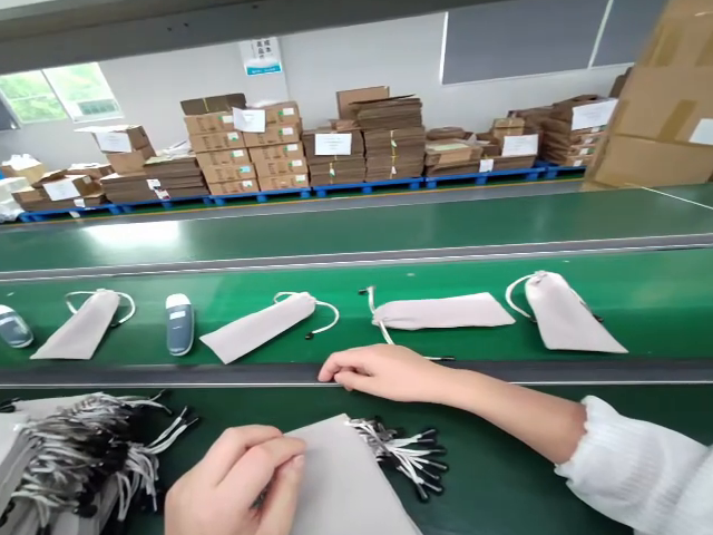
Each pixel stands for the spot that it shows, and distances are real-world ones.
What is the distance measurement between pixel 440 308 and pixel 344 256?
1.301 ft

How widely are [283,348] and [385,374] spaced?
0.18m

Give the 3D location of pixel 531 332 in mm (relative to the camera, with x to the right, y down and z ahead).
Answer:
(219, 113, 481)

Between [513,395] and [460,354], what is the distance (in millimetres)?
133

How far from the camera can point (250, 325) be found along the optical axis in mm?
486

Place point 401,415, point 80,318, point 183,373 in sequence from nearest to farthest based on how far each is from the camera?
1. point 401,415
2. point 183,373
3. point 80,318

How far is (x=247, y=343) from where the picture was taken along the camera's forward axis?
45.8 centimetres

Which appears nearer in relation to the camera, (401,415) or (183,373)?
(401,415)

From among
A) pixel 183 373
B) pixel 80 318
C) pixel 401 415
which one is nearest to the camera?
pixel 401 415

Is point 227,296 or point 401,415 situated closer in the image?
point 401,415

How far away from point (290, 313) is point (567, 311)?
0.37m

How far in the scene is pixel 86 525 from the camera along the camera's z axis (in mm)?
227

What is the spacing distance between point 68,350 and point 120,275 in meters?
0.27

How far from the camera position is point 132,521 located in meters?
0.26

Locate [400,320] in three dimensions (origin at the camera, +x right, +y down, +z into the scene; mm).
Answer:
(57, 96, 487)

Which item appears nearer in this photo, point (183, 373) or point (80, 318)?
point (183, 373)

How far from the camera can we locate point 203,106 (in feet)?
9.89

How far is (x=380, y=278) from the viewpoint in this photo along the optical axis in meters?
0.68

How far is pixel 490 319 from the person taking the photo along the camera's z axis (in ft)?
1.63

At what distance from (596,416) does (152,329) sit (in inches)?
22.21

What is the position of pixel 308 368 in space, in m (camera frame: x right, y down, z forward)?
(-0.061, 0.170, 0.429)

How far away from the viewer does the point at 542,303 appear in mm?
514

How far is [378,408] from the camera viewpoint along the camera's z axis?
36.3 cm
